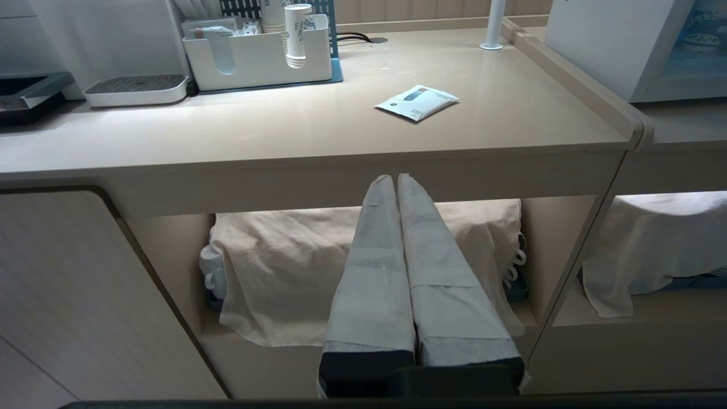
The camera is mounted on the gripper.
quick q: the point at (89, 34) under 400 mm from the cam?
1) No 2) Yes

1)

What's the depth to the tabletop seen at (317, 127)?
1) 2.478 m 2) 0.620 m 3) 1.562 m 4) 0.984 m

2)

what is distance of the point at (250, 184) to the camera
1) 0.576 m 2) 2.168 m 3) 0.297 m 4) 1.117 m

1)

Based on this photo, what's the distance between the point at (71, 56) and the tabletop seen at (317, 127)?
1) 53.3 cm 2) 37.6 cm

1)

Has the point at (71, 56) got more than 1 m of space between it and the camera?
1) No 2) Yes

1)

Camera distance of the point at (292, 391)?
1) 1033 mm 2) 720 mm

1)

